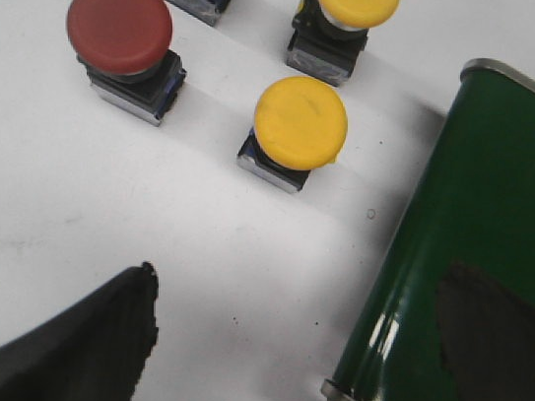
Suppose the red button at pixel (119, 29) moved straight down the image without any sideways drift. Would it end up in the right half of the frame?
no
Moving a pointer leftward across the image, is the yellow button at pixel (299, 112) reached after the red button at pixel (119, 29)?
no
